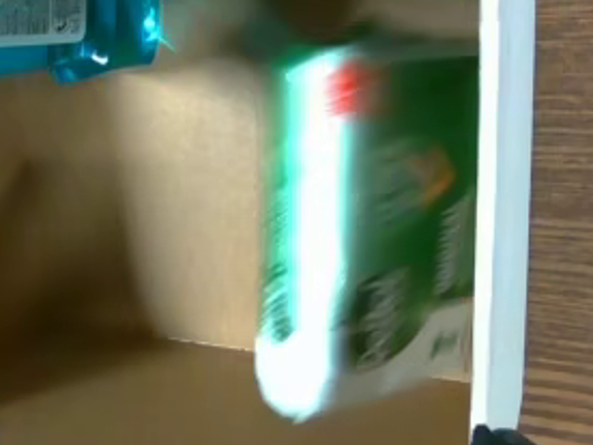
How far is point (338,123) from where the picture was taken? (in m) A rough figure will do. roughly 0.15 m
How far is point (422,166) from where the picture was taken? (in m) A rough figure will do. roughly 0.16 m
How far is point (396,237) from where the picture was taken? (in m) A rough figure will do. roughly 0.16 m
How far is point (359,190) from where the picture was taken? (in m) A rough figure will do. roughly 0.15 m
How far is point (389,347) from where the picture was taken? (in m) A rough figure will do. roughly 0.17 m
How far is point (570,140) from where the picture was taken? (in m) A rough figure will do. roughly 0.19 m
